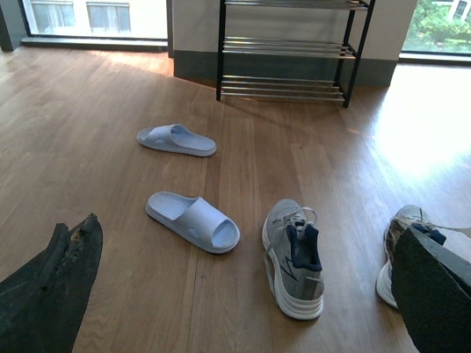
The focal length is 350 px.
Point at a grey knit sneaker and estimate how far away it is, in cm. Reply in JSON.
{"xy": [289, 234], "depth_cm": 64.4}
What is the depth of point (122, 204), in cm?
84.1
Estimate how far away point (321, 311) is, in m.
0.619
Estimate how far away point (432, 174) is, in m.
0.953
